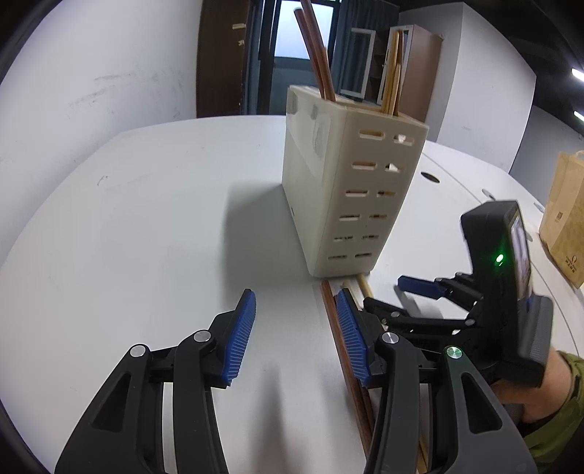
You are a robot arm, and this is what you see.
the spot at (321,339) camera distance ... 17.7cm
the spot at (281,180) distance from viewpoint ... 37.1cm
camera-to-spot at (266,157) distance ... 44.1cm
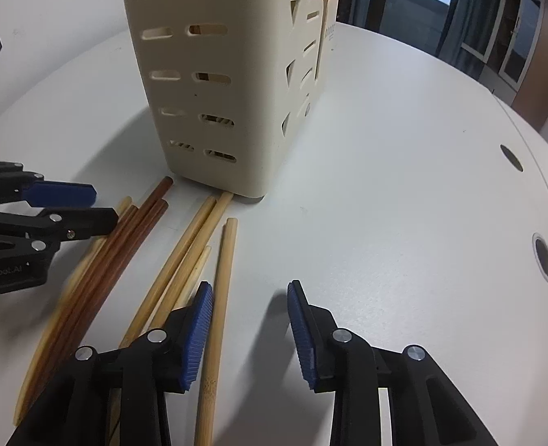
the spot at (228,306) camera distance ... 12.6cm
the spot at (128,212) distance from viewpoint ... 14.0cm
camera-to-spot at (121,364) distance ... 6.0cm
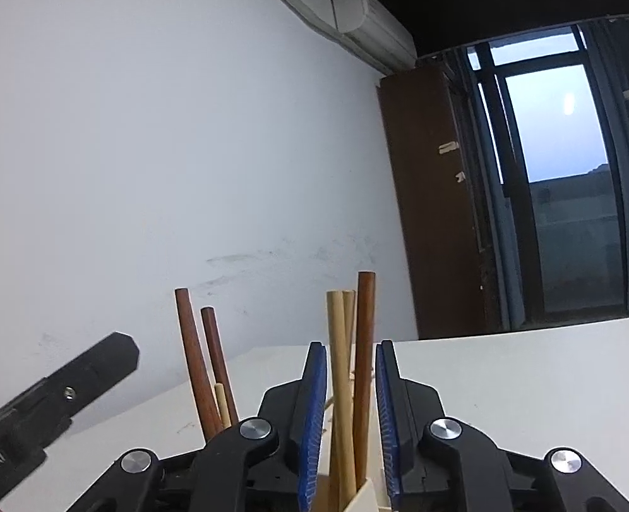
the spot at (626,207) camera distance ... 221.6cm
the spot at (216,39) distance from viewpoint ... 118.7cm
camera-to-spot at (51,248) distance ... 70.2cm
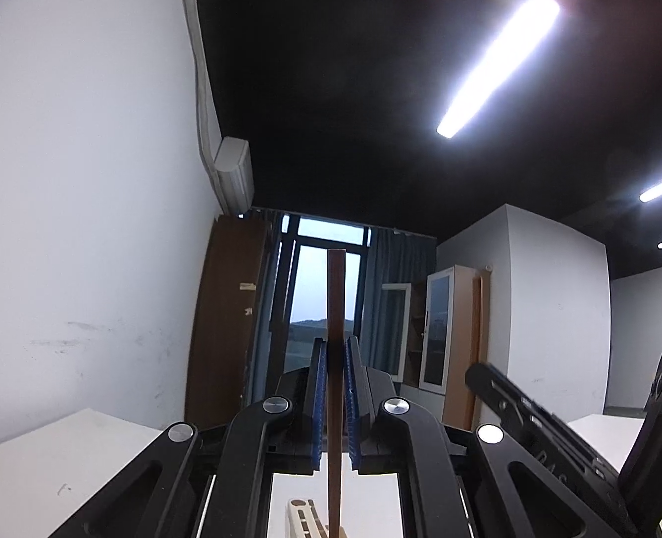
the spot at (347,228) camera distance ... 368.3cm
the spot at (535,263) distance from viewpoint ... 219.9cm
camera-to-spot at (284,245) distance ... 353.0cm
